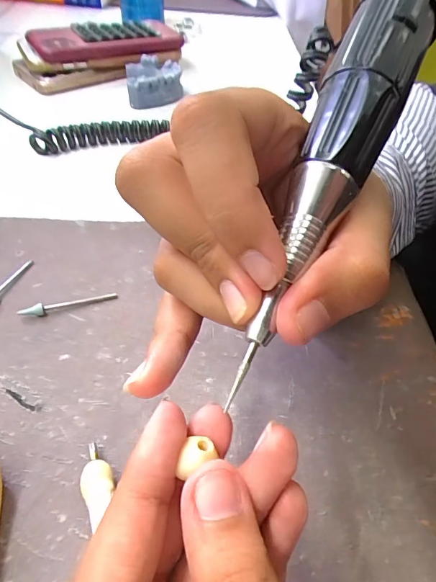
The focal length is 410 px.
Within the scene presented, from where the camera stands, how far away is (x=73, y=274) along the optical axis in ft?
0.77

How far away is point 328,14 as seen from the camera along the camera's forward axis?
2.165 feet

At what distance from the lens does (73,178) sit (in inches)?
13.22

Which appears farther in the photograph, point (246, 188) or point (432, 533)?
point (432, 533)

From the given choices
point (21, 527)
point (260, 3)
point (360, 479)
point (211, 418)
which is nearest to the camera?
point (211, 418)

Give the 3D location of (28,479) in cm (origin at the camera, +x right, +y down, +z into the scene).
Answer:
(-7.3, 7.2, 15.9)

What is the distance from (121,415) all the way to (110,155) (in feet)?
0.78

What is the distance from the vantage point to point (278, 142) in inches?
4.89

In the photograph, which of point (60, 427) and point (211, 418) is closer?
point (211, 418)

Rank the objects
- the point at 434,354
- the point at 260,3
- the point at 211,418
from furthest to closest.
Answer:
1. the point at 260,3
2. the point at 434,354
3. the point at 211,418

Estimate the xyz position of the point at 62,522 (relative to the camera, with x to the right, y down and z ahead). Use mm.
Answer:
(-57, 84, 150)

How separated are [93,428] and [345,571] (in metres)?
0.11

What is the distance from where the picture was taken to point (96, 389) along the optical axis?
0.614 feet

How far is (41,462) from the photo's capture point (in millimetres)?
163

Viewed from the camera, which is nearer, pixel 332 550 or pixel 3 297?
pixel 332 550

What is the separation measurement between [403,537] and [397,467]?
0.087 feet

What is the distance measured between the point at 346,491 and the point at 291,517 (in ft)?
0.24

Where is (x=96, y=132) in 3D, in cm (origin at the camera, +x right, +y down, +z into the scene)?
(-9.8, -12.7, 33.1)

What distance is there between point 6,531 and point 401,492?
150mm

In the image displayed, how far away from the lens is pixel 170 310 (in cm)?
12.8

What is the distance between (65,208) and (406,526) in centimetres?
31.7

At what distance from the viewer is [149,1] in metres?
0.53

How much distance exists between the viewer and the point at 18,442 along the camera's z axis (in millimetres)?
168
